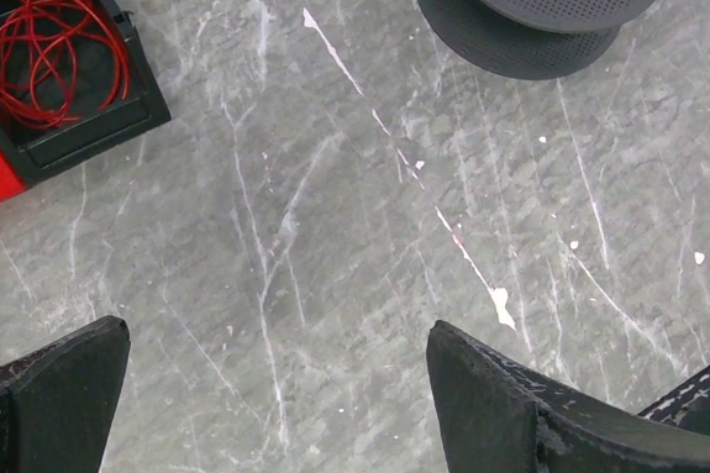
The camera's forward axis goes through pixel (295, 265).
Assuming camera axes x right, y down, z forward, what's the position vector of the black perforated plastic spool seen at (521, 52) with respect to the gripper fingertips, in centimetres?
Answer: [20.2, -20.2, 31.1]
